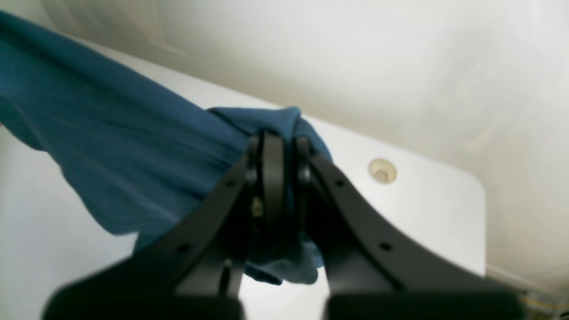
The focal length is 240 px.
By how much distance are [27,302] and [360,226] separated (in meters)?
0.591

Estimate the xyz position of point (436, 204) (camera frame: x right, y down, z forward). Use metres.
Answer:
(0.327, 0.096, 0.524)

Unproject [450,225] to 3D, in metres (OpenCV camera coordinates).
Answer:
(0.344, 0.135, 0.505)

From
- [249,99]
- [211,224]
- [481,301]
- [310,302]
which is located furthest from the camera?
[249,99]

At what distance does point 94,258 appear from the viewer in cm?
42.7

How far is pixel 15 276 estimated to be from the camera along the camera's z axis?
15.94 inches

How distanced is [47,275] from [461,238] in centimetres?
77.2

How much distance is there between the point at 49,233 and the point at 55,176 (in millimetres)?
116

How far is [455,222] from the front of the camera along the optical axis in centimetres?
50.9

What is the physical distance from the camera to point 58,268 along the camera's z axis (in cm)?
41.5

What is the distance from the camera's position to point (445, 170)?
56.6 cm

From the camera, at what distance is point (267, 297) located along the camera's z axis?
0.433 metres

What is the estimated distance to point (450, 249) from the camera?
480 millimetres

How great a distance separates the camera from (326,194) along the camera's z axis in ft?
0.264

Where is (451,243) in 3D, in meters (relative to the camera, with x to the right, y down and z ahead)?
(0.334, 0.167, 0.486)

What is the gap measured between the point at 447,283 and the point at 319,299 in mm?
449

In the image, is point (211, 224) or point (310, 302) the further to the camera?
point (310, 302)

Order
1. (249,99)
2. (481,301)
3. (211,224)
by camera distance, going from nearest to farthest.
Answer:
(481,301)
(211,224)
(249,99)

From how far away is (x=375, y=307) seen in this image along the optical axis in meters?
0.038

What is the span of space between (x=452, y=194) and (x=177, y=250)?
0.626 metres

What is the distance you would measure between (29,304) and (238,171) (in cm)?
55.2

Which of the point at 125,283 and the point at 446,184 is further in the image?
the point at 446,184
